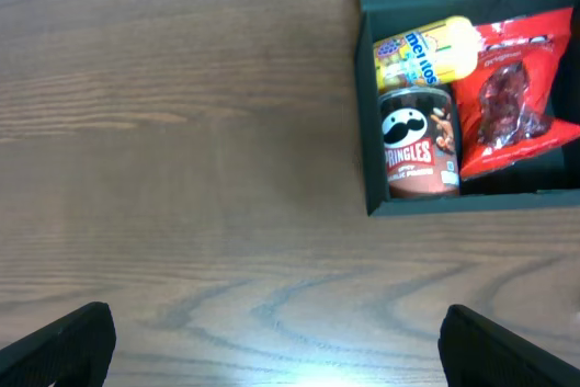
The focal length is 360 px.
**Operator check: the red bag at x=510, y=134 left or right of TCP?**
right

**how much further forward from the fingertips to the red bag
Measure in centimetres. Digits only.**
24.0

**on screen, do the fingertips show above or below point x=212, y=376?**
above

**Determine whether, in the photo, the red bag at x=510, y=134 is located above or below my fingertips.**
above

